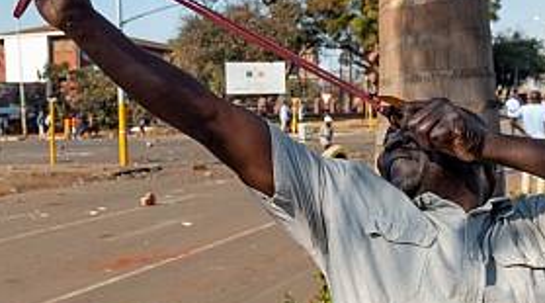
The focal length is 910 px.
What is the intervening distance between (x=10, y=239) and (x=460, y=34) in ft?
32.1

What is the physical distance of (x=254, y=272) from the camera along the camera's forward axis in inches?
370

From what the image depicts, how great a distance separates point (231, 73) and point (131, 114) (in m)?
17.0

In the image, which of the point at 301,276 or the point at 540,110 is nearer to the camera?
the point at 301,276

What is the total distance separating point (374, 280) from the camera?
176 centimetres

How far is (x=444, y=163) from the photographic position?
1.91m

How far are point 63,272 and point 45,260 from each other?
0.83 m

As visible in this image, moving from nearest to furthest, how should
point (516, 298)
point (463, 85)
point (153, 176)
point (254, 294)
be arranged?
point (516, 298) < point (463, 85) < point (254, 294) < point (153, 176)

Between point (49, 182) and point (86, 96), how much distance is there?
33294mm

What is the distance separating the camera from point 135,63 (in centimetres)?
178

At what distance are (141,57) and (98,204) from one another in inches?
578

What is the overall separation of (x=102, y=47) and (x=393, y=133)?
659 millimetres

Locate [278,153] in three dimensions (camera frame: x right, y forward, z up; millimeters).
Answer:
(12, 1769, -4)

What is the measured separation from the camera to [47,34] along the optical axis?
59.9m

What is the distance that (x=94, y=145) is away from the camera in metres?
37.4

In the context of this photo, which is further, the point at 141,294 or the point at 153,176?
the point at 153,176

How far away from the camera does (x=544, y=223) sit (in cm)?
181

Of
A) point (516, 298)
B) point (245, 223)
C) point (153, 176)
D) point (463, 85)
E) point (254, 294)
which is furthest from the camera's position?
point (153, 176)

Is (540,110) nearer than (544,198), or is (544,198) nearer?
(544,198)

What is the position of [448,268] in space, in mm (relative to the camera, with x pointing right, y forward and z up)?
(340, 1740, -227)

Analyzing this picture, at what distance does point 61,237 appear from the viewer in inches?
484

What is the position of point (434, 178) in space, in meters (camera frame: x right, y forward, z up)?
(0.34, 1.91, -0.06)

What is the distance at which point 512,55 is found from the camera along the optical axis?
55563 millimetres
